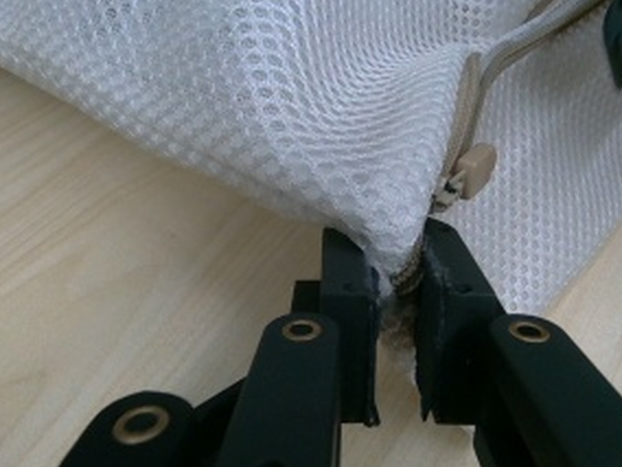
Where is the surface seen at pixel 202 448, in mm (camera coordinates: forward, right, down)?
(62, -14, 27)

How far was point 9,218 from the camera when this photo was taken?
0.163 m

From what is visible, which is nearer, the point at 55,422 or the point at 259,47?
the point at 259,47

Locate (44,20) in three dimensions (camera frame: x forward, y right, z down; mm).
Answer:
(140, -76, -61)

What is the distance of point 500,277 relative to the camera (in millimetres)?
137

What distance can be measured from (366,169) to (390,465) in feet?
0.267

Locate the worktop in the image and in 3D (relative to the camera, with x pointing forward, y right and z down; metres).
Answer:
[44, 292], at (0.150, -0.080, 0.018)

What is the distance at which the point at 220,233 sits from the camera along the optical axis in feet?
0.524

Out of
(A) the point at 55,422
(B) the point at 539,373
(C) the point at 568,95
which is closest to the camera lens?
(B) the point at 539,373

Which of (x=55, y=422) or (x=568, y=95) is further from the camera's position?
(x=568, y=95)

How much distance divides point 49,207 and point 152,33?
0.249 ft

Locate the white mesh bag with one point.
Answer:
(242, 84)

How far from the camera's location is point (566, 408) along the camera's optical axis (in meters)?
0.053

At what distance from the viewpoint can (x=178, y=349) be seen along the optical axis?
0.141 meters

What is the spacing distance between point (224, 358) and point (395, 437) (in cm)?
5.3

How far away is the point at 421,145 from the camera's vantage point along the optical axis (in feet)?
0.318

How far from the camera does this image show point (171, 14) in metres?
0.120

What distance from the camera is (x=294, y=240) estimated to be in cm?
15.8

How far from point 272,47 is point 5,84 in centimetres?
13.6
